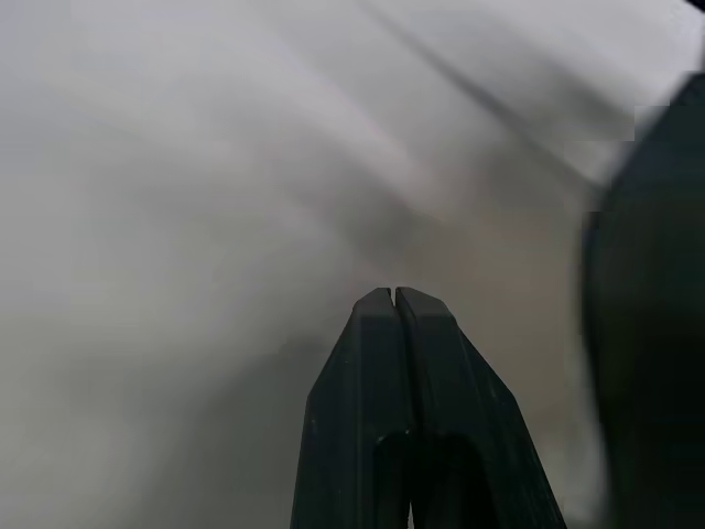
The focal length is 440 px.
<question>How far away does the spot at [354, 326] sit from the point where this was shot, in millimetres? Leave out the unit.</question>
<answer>74</answer>
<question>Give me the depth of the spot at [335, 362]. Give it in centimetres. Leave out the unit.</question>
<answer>6.9</answer>
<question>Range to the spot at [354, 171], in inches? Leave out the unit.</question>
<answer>6.5</answer>
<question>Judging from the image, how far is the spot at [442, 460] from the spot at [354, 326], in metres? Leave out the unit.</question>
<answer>0.025</answer>
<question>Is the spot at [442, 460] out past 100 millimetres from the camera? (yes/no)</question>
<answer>No.</answer>
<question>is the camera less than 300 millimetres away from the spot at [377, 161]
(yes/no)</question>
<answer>Yes.</answer>
